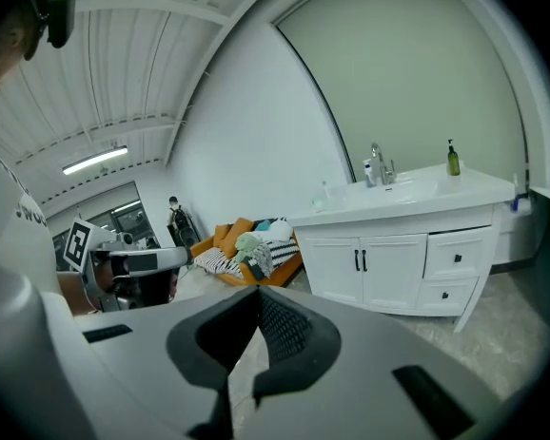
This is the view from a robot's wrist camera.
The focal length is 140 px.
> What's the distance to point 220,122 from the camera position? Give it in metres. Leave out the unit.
1.41
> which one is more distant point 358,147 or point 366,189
point 358,147
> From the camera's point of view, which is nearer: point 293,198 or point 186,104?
point 293,198
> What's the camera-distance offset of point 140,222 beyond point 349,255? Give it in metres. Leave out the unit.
2.16
